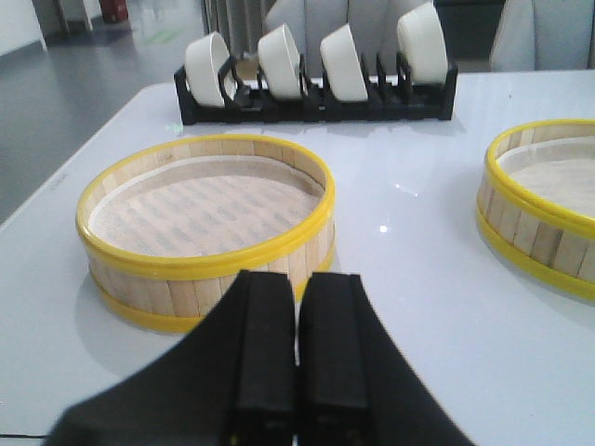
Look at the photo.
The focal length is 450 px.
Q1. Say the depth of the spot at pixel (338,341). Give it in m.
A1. around 0.086m

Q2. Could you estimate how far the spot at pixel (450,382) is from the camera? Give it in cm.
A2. around 29.8cm

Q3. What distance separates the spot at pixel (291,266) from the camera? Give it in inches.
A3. around 13.7in

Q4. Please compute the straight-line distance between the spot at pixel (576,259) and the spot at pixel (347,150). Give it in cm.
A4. around 31.2cm

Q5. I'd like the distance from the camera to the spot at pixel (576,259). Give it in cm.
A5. around 34.5cm

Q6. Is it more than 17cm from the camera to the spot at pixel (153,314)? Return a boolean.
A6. true

